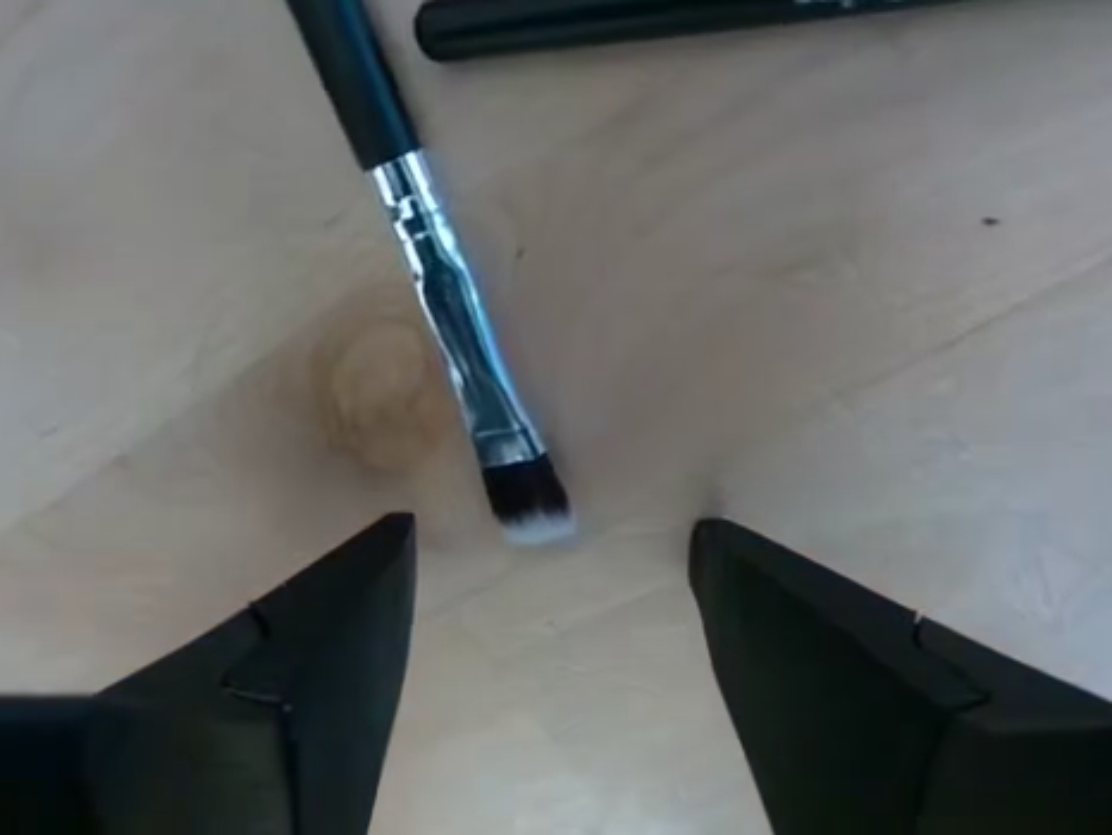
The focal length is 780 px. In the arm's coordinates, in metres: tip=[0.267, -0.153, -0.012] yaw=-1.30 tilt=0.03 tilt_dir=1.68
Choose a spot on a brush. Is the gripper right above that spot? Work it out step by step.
Brush: at (528, 497)
Where the gripper would land: (555, 547)
Gap right in the picture ≈ -0.003 m
Gap up in the picture ≈ 0.010 m
Picture right, in the arm's axes = (cos(yaw), sin(yaw)) = (cos(-1.30), sin(-1.30)) = (0.267, -0.964)
Picture up, in the arm's axes = (-sin(yaw), cos(yaw)) = (0.964, 0.267)
Move = gap right × picture right + gap up × picture up = -0.003 × (0.267, -0.964) + 0.010 × (0.964, 0.267) = (0.009, 0.006) m
Target = tip + move = (0.267, -0.153) + (0.009, 0.006) = (0.276, -0.147) m
Distance to move = √(0.009² + 0.006²) = 0.011 m
Lined up (within 0.02 m)? 0.011 < 0.02, so yes
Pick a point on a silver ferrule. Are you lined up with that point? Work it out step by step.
Silver ferrule: at (507, 440)
Where the gripper would land: (555, 547)
Gap right in the picture ≈ -0.006 m
Gap up in the picture ≈ 0.018 m
Picture right, in the arm's axes = (cos(yaw), sin(yaw)) = (cos(-1.30), sin(-1.30)) = (0.267, -0.964)
Picture up, in the arm's axes = (-sin(yaw), cos(yaw)) = (0.964, 0.267)
Move = gap right × picture right + gap up × picture up = -0.006 × (0.267, -0.964) + 0.018 × (0.964, 0.267) = (0.016, 0.011) m
Target = tip + move = (0.267, -0.153) + (0.016, 0.011) = (0.283, -0.142) m
Distance to move = √(0.016² + 0.011²) = 0.019 m
Lined up (within 0.02 m)? 0.019 < 0.02, so yes
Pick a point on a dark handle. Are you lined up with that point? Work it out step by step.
Dark handle: at (337, 15)
Where the gripper would land: (555, 547)
Gap right in the picture ≈ -0.025 m
Gap up in the picture ≈ 0.068 m
Picture right, in the arm's axes = (cos(yaw), sin(yaw)) = (cos(-1.30), sin(-1.30)) = (0.267, -0.964)
Picture up, in the arm's axes = (-sin(yaw), cos(yaw)) = (0.964, 0.267)
Move = gap right × picture right + gap up × picture up = -0.025 × (0.267, -0.964) + 0.068 × (0.964, 0.267) = (0.059, 0.042) m
Target = tip + move = (0.267, -0.153) + (0.059, 0.042) = (0.326, -0.111) m
Distance to move = √(0.059² + 0.042²) = 0.072 m
Lined up (within 0.02 m)? 0.072 ≥ 0.02, so no
